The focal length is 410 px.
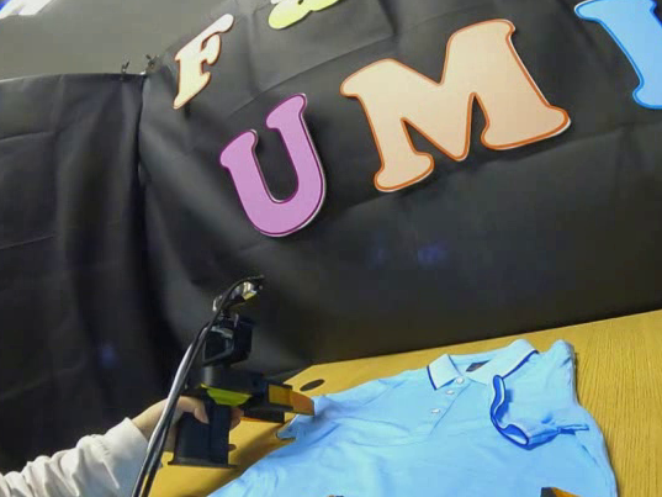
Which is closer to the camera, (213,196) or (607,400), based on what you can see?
(607,400)

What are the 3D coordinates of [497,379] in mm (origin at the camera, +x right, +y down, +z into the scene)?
(185, 165, 390)

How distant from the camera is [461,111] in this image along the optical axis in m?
0.614

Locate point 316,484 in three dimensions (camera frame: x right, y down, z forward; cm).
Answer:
(-2.9, 25.6, 32.5)

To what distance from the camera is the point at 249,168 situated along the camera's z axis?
87.3cm

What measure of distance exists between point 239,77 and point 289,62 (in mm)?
151

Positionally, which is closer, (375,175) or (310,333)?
(375,175)

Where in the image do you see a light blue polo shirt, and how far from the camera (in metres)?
(438, 492), 0.247 metres

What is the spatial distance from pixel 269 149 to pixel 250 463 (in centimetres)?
67.8

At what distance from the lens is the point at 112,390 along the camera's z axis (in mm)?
858

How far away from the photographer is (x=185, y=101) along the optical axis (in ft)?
3.299

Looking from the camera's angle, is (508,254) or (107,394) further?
(107,394)

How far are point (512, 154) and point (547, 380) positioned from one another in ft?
1.339

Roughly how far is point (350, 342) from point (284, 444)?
14.52 inches

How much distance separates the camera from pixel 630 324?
43.6cm

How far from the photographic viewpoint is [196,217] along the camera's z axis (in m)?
0.991

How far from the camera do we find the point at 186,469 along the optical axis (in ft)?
1.520

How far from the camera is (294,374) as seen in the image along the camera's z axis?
0.872m
